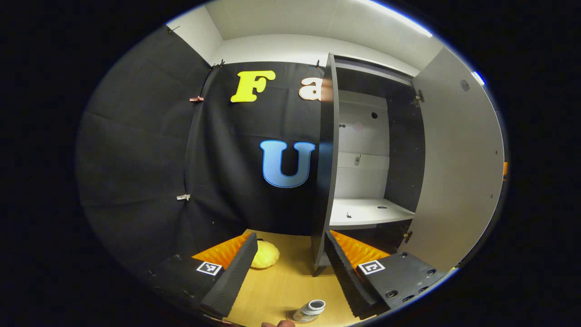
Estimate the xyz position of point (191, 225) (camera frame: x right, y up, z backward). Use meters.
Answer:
(-0.697, -0.487, -0.775)

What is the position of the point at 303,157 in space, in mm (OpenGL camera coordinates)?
(84, 50, -860)

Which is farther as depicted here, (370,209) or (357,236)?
(357,236)

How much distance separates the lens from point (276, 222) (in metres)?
0.865

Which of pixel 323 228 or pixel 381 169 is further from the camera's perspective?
pixel 381 169

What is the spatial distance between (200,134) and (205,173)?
29.6 centimetres

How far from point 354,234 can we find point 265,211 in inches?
21.59

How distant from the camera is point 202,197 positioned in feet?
2.719

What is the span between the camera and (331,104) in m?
0.403

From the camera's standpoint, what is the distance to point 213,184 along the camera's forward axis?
853 mm

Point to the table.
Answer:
[285, 282]

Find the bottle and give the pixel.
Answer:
[310, 310]

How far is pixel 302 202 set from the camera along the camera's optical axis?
86.4cm

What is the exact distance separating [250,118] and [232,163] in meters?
0.343

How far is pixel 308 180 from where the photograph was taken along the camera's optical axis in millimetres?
863

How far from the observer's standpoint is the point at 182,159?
0.742 m

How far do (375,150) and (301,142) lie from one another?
16.96 inches

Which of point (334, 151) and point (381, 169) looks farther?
point (381, 169)

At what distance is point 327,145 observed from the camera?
449 mm

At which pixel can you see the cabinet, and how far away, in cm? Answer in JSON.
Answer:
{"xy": [363, 213], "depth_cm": 44.5}
